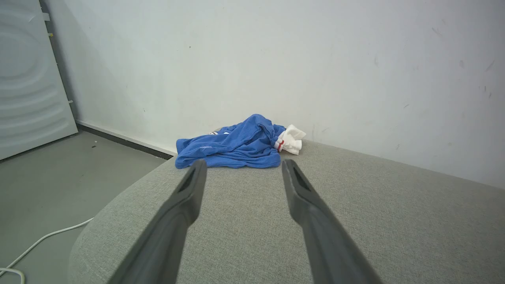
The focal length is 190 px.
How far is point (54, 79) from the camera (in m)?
1.080
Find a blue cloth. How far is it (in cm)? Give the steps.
Pixel: (239, 149)
Edge pixels: (176, 142), (276, 140)
Apparent size = √((276 - 176)² + (142 - 140)²) = 100 px
True size ≈ 23.2 cm
Depth = focal length · true size / apparent size = 190 · 23.2 / 100 = 44.1 cm
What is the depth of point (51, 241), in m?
0.628
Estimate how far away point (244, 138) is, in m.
0.432
